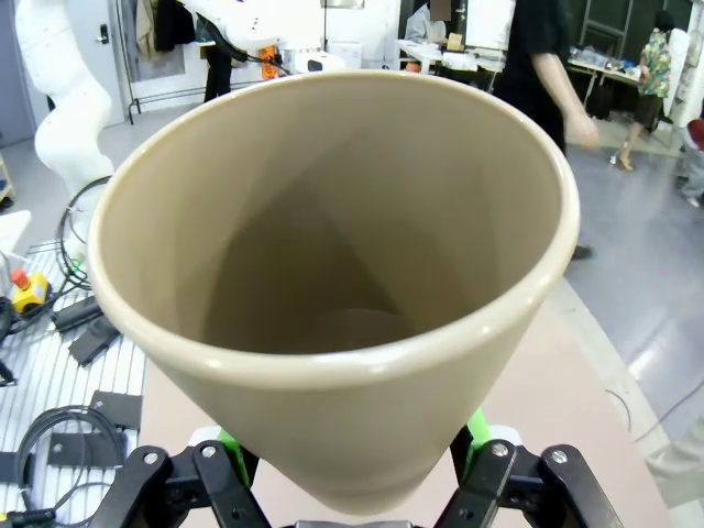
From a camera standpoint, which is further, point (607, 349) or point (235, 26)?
point (607, 349)

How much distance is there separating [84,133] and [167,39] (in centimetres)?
328.8

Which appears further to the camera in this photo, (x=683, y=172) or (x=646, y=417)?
(x=683, y=172)

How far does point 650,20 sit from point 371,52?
4.276 metres

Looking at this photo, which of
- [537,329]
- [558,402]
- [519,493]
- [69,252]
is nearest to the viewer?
[519,493]

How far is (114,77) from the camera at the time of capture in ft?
9.676

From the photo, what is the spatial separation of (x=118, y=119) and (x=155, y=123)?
519 mm

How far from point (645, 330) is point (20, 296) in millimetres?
2497

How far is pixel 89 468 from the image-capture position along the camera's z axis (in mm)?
466

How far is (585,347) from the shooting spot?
1.629 meters

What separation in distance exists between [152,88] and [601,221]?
4.109 meters

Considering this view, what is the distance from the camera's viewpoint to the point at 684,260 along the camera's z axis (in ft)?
7.142

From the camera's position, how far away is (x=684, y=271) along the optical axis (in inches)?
81.91

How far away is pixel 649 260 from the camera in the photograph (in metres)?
2.136

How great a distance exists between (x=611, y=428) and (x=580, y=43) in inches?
206.96

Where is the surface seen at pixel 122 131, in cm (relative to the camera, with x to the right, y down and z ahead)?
(-215.7, -135.5, 311.0)

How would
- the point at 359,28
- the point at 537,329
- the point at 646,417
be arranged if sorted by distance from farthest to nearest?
the point at 359,28 > the point at 646,417 > the point at 537,329

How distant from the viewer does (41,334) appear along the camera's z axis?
2.098ft

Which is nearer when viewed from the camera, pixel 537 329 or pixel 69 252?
pixel 537 329

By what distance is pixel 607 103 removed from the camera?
3.997 meters

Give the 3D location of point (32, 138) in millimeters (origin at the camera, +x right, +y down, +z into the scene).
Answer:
(-3674, -1586, 3281)

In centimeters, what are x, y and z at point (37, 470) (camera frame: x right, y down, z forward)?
(-51.3, 31.4, 44.2)

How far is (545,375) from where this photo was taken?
1.566ft
